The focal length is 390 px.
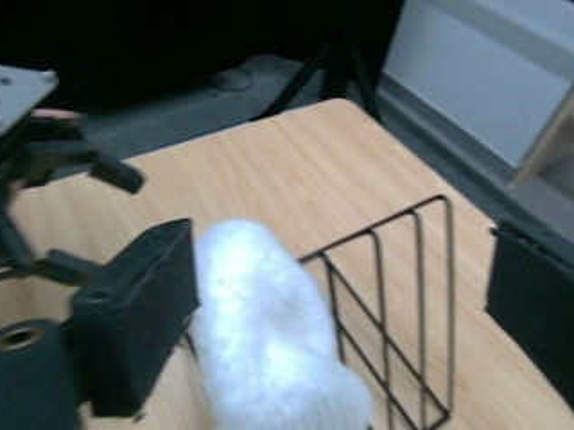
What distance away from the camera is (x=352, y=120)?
0.574 meters

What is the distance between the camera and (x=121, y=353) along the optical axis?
0.064 meters

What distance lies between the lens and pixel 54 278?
24.7cm

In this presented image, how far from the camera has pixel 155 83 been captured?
150.0cm

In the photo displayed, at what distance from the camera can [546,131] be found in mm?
1226

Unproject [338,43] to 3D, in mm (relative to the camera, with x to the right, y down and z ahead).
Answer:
(188, -625, 1409)

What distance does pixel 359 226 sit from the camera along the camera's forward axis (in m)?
0.441

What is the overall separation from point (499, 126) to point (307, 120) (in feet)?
3.578

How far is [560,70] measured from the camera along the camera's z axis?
1.118 m

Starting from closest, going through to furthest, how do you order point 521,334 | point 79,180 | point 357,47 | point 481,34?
1. point 521,334
2. point 79,180
3. point 481,34
4. point 357,47

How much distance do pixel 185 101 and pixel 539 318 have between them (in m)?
1.675

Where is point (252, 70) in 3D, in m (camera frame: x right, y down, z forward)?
(-0.157, -0.663, 1.799)

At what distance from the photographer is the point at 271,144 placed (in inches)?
20.68

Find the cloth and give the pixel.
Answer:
[260, 330]

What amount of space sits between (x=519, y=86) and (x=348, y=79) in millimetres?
597

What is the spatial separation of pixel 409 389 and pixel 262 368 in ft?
0.766

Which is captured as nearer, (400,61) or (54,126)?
(54,126)

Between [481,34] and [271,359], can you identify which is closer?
[271,359]
